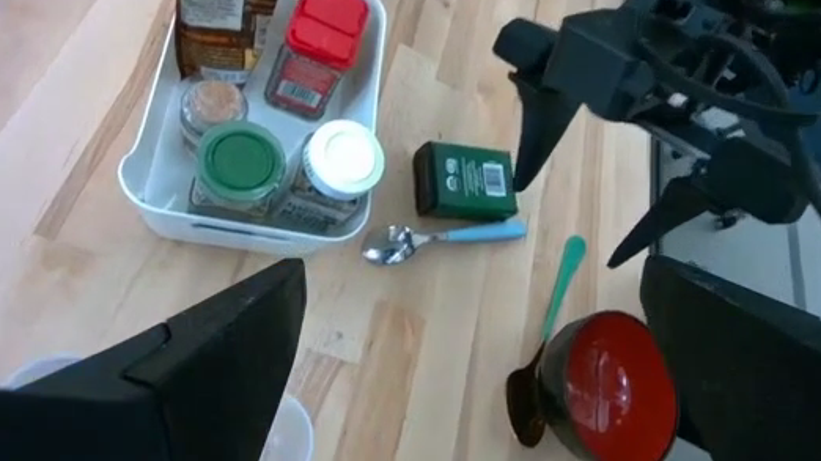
Operator: Which way, left or right, is the wrong direction to pan the camera to centre the green spoon at (x=560, y=291)?
Robot: left
Operator: Of two statements, 'the green spoon at (x=560, y=291) is left of the centre' and 'the green spoon at (x=560, y=291) is right of the centre', which is false, the first or the second?
Robot: the first
Operator: In normalised coordinates running from -1 at the right edge to +1 at the left edge, is the red bowl at (x=604, y=383)'s horizontal coordinate positive or negative?
Robot: negative
Operator: To get the red bowl at (x=604, y=383) out of the picture by the longest sideways route, do I slide it right or left?
Robot: left
